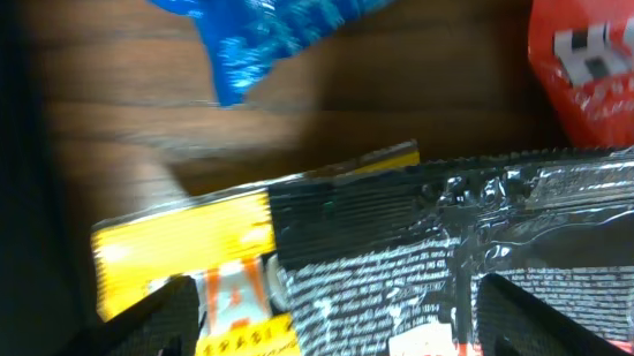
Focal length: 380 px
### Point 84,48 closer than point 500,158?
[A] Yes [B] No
[B]

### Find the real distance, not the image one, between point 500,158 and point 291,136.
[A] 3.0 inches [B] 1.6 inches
[A]

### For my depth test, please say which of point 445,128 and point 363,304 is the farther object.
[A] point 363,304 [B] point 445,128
[B]

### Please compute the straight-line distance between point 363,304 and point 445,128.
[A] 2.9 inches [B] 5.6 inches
[A]

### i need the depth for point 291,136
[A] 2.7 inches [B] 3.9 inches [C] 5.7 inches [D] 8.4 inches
[C]

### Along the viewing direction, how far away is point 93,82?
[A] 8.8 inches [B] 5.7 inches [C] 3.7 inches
[B]

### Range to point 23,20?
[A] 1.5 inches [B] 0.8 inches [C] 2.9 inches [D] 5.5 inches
[D]

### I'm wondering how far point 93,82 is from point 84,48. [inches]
0.5 inches

